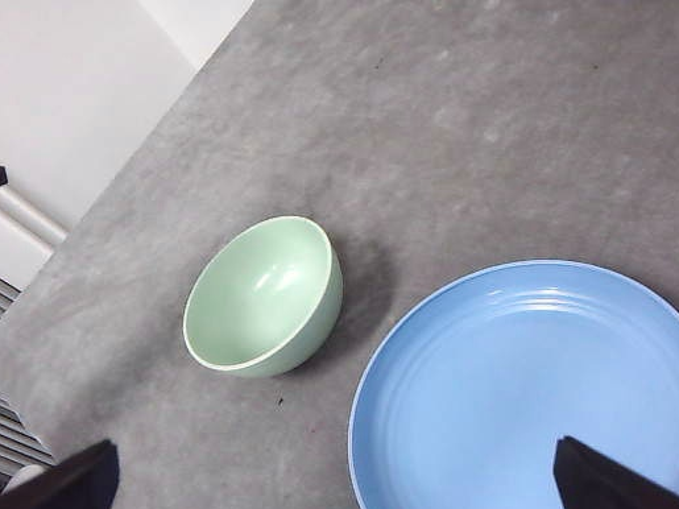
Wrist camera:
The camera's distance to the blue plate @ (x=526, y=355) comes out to 358 millimetres.
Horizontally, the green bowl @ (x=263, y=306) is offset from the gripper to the left.
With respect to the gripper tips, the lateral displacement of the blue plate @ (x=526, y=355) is 114 millimetres right.
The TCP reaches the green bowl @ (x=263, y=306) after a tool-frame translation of 63 millimetres left, 106 millimetres down and 375 millimetres forward.
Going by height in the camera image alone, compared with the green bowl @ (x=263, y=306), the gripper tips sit lower.
